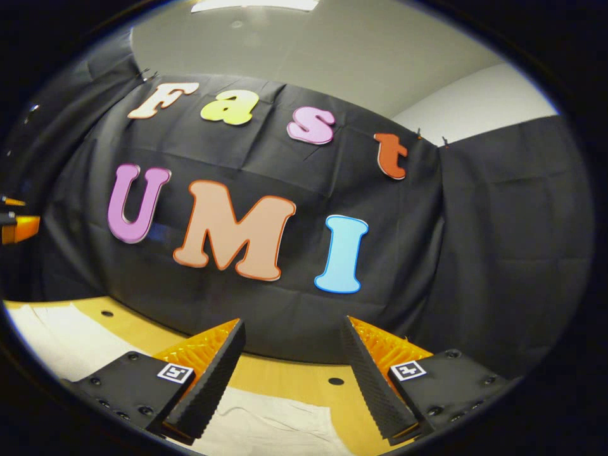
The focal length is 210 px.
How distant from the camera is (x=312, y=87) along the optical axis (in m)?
2.078

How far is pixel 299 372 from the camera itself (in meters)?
0.573

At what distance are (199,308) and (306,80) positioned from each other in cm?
284.9

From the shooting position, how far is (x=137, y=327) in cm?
45.9

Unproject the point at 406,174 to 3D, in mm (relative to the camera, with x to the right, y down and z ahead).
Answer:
(508, -300, 876)

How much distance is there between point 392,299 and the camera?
29.01 inches

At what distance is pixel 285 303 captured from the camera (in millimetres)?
667

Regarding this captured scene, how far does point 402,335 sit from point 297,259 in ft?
2.139

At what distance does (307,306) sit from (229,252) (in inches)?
13.76

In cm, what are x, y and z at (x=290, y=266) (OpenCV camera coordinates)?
(-4.7, 15.1, 69.1)

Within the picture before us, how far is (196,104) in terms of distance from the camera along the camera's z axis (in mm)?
644

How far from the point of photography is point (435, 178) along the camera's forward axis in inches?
36.99

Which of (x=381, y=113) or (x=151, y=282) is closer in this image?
(x=151, y=282)

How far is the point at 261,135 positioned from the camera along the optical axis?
70.6 centimetres

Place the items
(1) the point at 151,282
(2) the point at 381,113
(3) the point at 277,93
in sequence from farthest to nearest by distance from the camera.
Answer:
(2) the point at 381,113 > (3) the point at 277,93 > (1) the point at 151,282

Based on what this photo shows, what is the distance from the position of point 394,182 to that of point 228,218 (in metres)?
0.729

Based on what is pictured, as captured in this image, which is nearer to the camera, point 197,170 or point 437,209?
point 197,170
